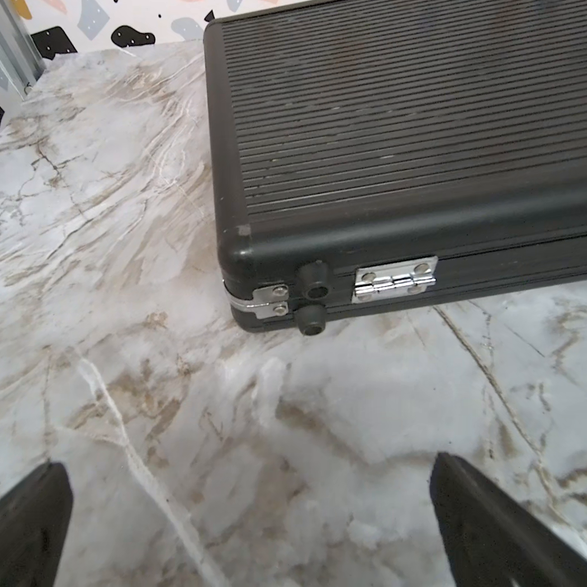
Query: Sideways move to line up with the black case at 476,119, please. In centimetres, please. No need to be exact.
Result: Right: 10 centimetres
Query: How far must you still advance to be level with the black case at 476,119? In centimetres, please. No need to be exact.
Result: Around 11 centimetres
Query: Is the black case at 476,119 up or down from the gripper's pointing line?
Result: Up
